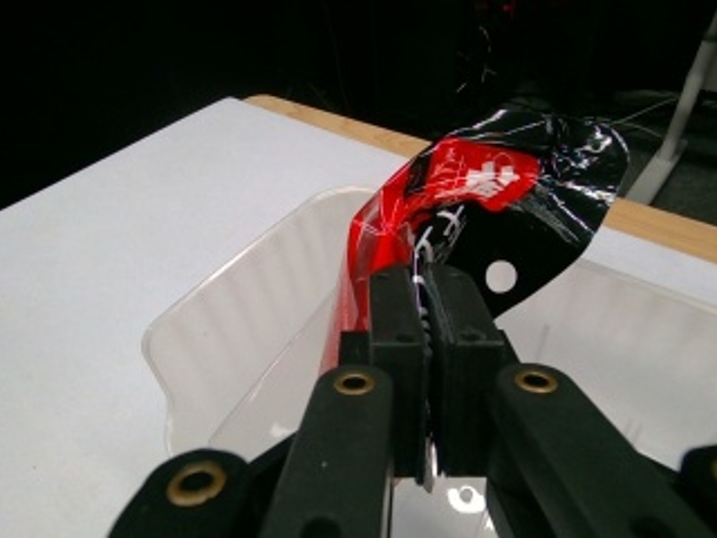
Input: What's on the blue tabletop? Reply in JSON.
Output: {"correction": "The tabletop is white, not blue.", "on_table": "a translucent plastic bin"}
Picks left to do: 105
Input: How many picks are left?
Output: There are 105 picks left to do.
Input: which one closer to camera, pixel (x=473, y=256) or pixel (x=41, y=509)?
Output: pixel (x=473, y=256)
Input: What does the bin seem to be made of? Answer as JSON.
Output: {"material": "plastic"}
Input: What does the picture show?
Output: A black gripper holds a shiny red and black packet over a translucent bin on a white table.
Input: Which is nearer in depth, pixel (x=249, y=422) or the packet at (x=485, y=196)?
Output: packet at (x=485, y=196)
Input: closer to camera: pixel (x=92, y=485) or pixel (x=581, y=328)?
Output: pixel (x=581, y=328)
